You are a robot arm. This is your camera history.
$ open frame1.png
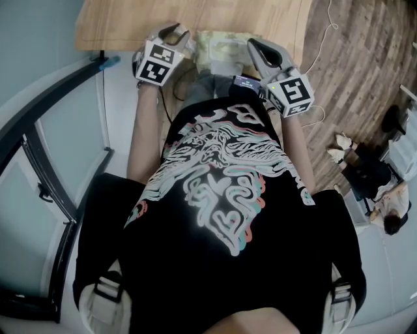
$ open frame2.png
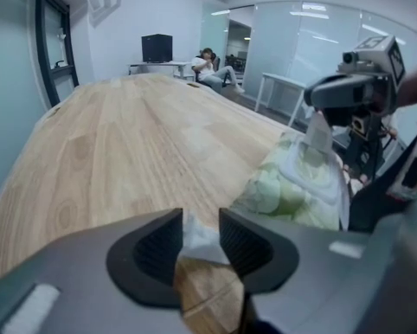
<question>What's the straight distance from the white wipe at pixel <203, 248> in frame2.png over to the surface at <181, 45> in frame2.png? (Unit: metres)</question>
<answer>~3.60 m</answer>
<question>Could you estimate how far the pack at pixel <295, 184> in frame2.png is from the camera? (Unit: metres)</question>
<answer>~0.11 m</answer>
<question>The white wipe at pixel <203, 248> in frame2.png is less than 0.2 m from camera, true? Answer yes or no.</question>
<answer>yes</answer>
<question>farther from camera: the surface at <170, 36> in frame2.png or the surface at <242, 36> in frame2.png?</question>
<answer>the surface at <242, 36> in frame2.png</answer>
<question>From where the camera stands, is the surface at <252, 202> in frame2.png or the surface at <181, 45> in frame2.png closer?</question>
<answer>the surface at <252, 202> in frame2.png</answer>
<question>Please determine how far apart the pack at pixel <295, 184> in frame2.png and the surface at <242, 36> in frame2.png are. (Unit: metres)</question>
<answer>~4.79 m</answer>
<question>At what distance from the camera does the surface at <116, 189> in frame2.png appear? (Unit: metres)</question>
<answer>~0.15 m</answer>
